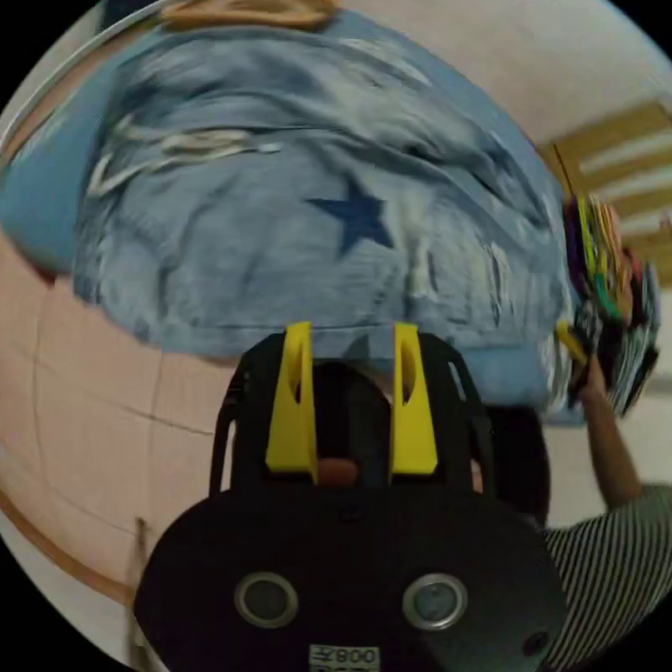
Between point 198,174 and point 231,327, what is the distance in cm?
17.1

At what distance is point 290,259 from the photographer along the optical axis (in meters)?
0.223

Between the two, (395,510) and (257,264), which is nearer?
(395,510)

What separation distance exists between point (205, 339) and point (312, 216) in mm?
164

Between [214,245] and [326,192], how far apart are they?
13.4cm

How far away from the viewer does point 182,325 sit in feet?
0.636

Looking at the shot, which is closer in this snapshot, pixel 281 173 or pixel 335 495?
pixel 335 495

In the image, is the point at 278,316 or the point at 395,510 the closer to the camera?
the point at 395,510

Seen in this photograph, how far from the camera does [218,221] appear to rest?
20.1 centimetres

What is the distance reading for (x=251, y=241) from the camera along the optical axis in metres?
0.212

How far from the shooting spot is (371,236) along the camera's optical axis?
9.61 inches

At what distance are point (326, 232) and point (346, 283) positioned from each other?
2.30 inches

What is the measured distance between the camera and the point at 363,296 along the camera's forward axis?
0.802 feet

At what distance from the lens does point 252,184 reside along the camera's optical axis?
211 millimetres

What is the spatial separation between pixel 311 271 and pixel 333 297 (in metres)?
0.034

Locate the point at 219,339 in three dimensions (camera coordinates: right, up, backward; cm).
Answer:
(-10.9, -0.3, -20.4)

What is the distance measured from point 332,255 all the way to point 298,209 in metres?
0.064

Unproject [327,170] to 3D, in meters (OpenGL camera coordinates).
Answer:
(-0.013, 0.196, -0.237)

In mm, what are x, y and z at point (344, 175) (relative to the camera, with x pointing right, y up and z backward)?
(7, 192, -241)

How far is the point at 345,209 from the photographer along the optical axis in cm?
23.8

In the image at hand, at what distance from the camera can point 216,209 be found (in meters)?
0.199
